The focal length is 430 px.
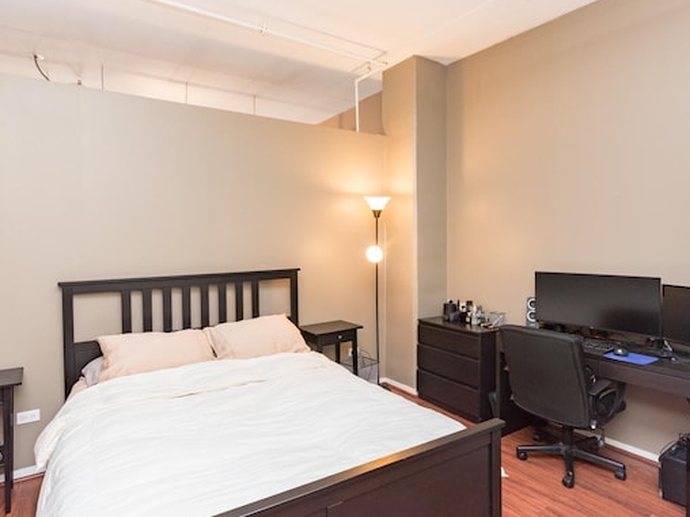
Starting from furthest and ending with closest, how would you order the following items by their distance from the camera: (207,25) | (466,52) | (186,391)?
(466,52)
(207,25)
(186,391)

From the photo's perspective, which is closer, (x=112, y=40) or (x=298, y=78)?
(x=112, y=40)

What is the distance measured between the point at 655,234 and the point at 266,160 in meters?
2.91

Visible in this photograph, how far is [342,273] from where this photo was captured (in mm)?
4234

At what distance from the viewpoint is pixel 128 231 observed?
10.2 feet

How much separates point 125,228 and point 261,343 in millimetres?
1286

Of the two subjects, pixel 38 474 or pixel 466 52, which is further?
pixel 466 52

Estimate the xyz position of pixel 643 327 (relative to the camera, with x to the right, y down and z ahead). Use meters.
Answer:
(1.92, 0.45, 2.85)

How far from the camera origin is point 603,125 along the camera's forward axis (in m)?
3.15

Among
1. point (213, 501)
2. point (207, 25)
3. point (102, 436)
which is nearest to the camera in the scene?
point (213, 501)

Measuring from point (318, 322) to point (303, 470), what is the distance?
2.39 meters

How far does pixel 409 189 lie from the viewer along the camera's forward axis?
4174 mm

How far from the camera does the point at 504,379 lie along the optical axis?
3.47 metres

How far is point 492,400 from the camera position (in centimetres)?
354

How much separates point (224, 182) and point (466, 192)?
7.33ft

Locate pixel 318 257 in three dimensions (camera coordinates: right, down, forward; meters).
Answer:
(-0.25, -0.01, 4.06)

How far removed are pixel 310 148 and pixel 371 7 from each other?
1259mm

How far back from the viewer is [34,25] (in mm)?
3222

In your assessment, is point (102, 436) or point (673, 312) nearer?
point (102, 436)

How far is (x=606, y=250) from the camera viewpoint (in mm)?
3171

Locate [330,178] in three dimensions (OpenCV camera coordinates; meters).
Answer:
(-0.14, -0.76, 4.09)

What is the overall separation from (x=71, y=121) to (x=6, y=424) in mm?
1913

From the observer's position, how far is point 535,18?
334 cm
